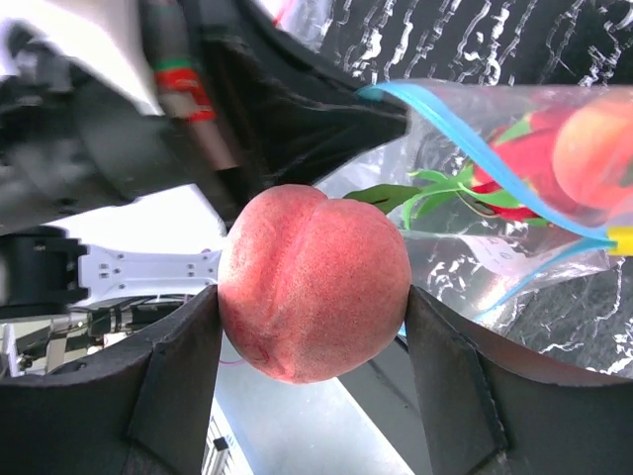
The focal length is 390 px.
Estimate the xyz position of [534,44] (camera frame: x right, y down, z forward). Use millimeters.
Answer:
(215, -198, 384)

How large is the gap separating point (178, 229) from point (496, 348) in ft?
2.802

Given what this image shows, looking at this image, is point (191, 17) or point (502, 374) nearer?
point (502, 374)

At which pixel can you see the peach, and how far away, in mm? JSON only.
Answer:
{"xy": [315, 282], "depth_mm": 119}

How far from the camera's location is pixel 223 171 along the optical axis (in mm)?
155

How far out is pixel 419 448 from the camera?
472mm

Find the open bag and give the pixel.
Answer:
(514, 218)

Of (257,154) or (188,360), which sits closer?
(188,360)

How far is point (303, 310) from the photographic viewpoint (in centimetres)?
11.9

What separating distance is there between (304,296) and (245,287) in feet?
0.063

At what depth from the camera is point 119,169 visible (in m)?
0.144

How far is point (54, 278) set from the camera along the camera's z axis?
386 mm

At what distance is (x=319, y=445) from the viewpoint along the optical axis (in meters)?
0.617

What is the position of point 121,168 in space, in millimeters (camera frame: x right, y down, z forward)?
(-74, -27, 144)

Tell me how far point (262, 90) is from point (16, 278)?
14.55 inches

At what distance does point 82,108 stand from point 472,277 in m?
0.398

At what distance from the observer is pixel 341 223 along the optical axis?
127 millimetres

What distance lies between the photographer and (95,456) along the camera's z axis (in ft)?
0.204

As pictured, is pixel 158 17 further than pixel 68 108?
No
